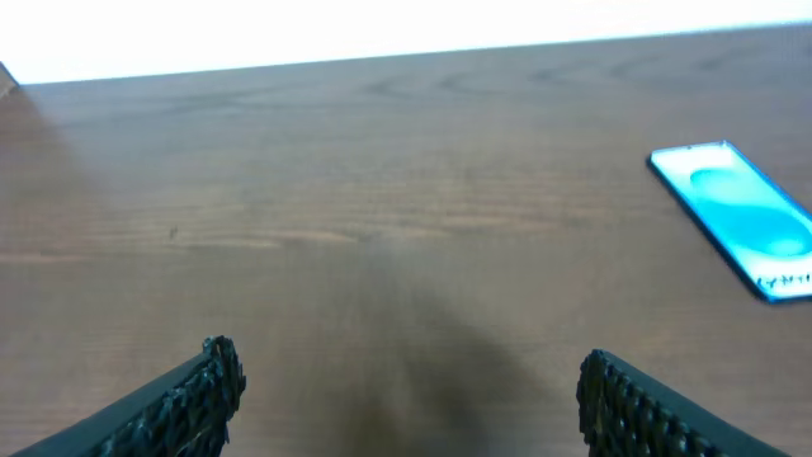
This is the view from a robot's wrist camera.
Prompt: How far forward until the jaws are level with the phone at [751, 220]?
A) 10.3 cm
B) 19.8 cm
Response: B)

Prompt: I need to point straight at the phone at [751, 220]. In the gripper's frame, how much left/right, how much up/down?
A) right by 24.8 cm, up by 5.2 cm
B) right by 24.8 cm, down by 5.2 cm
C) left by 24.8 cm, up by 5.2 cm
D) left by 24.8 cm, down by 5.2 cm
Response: B)

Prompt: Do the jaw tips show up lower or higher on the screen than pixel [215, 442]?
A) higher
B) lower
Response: A)

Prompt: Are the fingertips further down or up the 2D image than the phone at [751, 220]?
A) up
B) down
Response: B)

